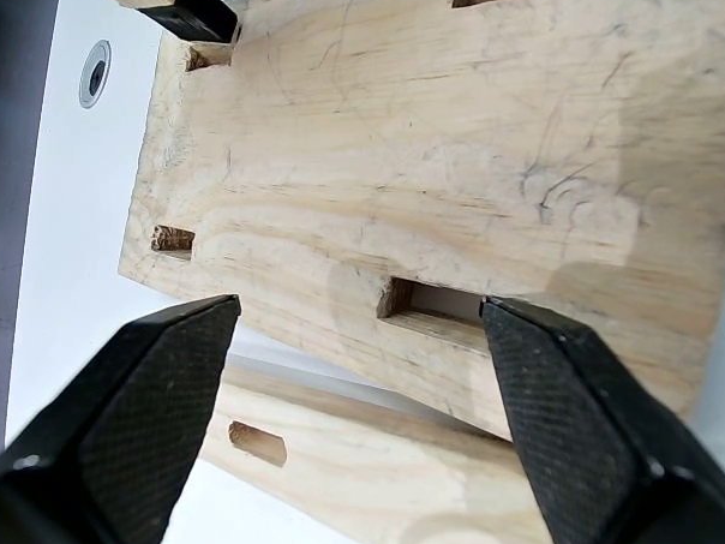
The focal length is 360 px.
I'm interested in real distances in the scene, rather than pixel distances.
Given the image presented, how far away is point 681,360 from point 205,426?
0.105 meters

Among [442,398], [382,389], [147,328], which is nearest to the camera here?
[147,328]

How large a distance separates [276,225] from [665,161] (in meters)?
0.121

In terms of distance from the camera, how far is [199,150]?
18.0 centimetres

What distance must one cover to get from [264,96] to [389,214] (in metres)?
0.084

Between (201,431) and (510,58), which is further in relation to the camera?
(510,58)

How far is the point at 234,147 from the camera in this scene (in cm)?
16.4

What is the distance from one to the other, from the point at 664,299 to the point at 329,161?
0.105m

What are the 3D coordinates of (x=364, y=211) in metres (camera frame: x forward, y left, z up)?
(0.121, -0.001, 0.020)

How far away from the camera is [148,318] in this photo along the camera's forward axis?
0.072 m

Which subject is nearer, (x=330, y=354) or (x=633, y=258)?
(x=633, y=258)

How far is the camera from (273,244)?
143 mm

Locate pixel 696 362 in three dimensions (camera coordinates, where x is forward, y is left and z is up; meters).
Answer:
(0.074, -0.070, -0.019)

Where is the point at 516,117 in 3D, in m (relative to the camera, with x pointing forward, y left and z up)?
(0.101, -0.042, 0.042)

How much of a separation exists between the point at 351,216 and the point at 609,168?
2.88 inches

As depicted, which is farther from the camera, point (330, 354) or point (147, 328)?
point (330, 354)

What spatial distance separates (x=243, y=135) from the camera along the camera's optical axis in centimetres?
16.2

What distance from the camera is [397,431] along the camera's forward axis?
0.119 metres

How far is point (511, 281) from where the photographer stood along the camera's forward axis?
0.314 ft

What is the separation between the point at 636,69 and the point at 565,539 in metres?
0.111

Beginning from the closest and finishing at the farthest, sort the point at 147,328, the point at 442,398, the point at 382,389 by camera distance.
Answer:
1. the point at 147,328
2. the point at 442,398
3. the point at 382,389

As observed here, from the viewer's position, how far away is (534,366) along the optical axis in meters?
0.071

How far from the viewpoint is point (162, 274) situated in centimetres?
18.4
